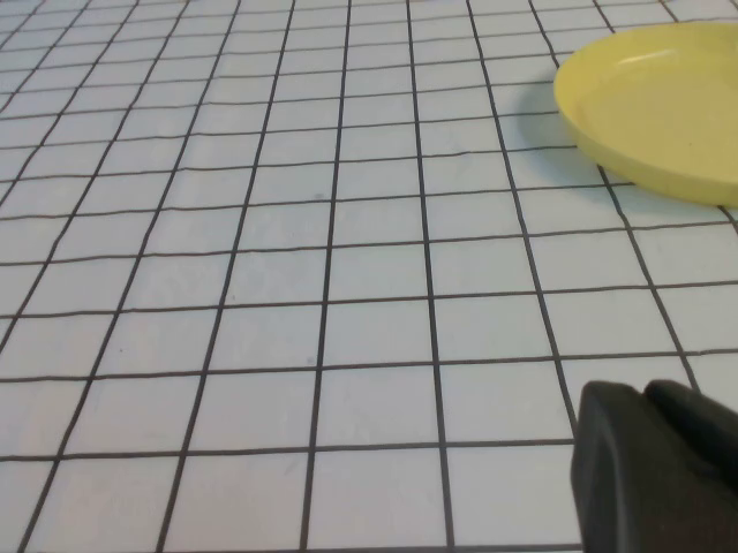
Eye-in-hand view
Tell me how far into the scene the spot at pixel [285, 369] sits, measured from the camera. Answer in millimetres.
287 mm

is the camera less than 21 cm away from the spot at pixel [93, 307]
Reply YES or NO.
NO

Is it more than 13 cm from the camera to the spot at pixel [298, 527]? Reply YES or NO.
YES

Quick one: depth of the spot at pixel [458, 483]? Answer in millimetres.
240 mm

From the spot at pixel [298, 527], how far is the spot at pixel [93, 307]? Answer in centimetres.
15.8 cm

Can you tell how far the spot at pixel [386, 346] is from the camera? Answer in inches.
11.5 in

